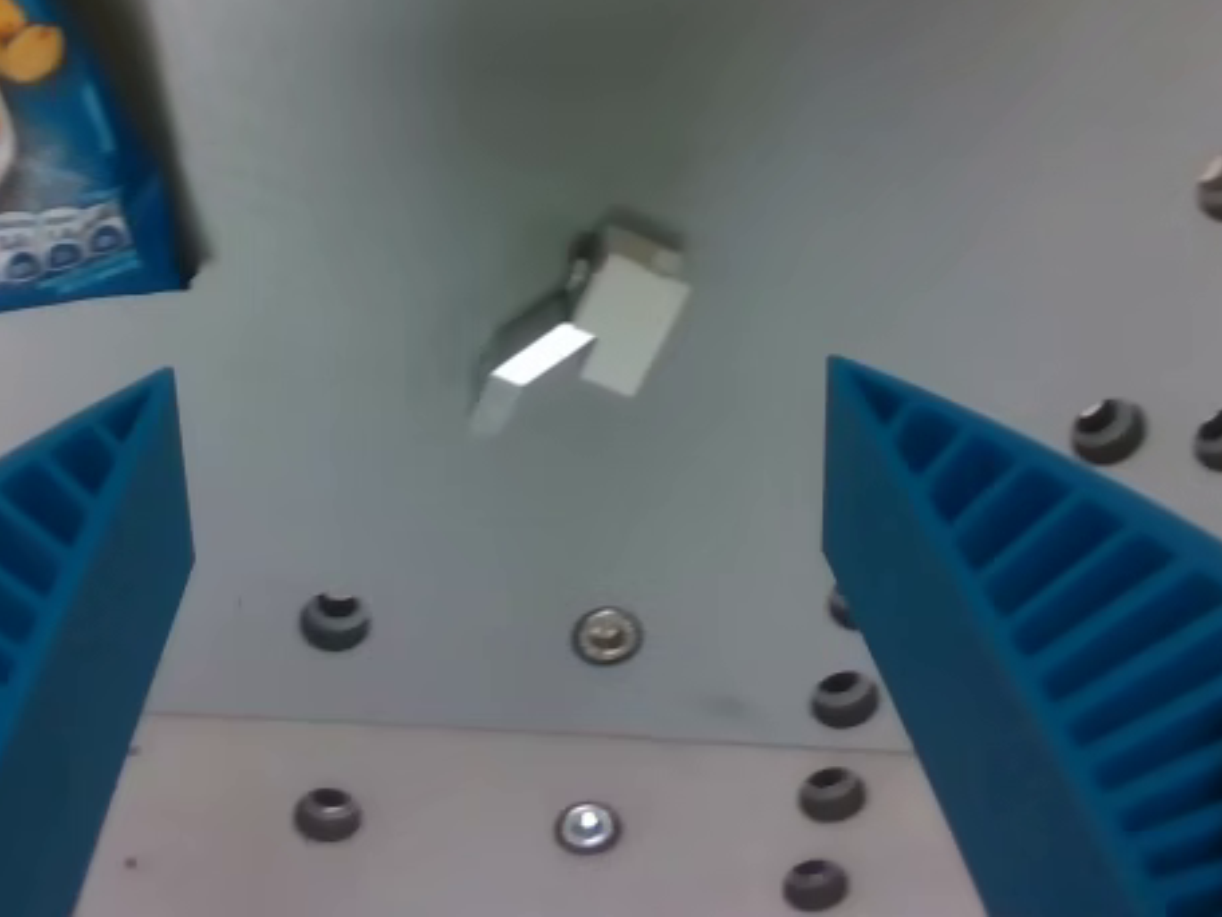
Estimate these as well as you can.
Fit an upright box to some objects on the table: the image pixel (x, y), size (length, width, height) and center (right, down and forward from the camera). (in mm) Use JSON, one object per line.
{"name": "small white block", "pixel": [631, 304], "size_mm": [31, 21, 23], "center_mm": [2, -35, 368]}

